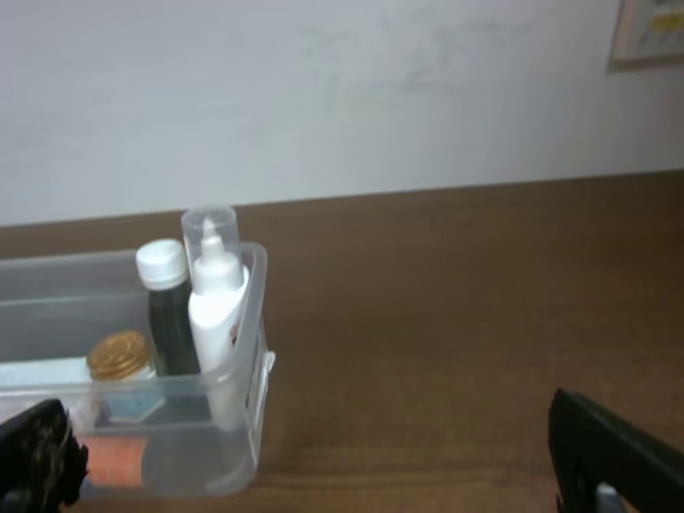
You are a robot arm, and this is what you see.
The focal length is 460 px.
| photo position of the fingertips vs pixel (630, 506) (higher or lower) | higher |
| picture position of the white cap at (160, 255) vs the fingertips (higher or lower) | higher |
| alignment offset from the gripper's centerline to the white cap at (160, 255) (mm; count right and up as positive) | [-81, -47] |
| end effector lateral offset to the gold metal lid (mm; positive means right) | -113 |
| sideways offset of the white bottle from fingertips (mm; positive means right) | -41 |
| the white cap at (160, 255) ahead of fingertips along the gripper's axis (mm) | 184 |
